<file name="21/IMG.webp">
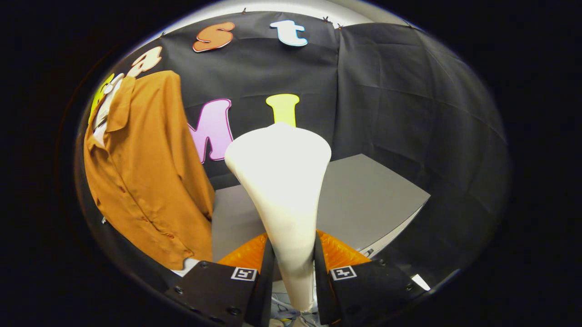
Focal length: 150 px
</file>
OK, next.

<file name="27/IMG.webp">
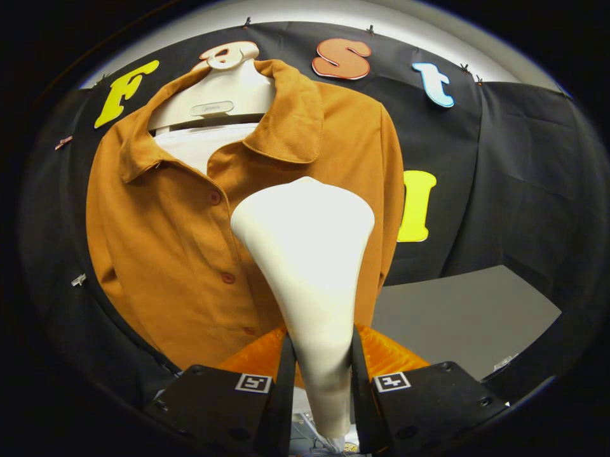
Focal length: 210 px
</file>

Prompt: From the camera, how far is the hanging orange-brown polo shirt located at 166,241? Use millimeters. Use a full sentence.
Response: The z-distance from the camera to the hanging orange-brown polo shirt located at 166,241 is 190 mm.

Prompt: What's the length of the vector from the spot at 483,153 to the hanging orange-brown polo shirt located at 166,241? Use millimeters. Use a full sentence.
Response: Going straight from the spot at 483,153 to the hanging orange-brown polo shirt located at 166,241 covers 1220 mm.

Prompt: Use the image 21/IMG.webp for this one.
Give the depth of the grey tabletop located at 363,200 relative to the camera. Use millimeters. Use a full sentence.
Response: The grey tabletop located at 363,200 lies at roughly 317 mm from the camera.

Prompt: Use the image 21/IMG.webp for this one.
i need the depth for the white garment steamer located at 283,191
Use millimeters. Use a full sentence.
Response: Looking through the camera, the white garment steamer located at 283,191 is about 110 mm away.

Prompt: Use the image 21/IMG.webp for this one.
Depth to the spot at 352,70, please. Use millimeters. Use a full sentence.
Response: The camera sees the spot at 352,70 at a depth of 685 mm.

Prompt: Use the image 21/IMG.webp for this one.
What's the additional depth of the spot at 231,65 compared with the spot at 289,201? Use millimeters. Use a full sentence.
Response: The depth gap between the spot at 289,201 and the farther spot at 231,65 is 376 mm.

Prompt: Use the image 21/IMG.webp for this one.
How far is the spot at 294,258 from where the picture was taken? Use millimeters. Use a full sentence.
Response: The spot at 294,258 appears at a camera distance of 108 mm.

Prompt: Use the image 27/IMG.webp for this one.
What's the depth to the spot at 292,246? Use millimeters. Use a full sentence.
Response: The distance from the camera to the spot at 292,246 is 108 mm.

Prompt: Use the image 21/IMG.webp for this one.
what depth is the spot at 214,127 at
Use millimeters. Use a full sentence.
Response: The z-distance from the camera to the spot at 214,127 is 596 mm.

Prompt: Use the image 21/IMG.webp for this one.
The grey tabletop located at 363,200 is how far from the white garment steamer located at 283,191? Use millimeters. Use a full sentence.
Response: The white garment steamer located at 283,191 and the grey tabletop located at 363,200 sit about 275 mm from each other.

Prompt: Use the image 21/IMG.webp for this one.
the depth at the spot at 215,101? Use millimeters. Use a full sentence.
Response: The distance between the lens and the spot at 215,101 is 538 mm.

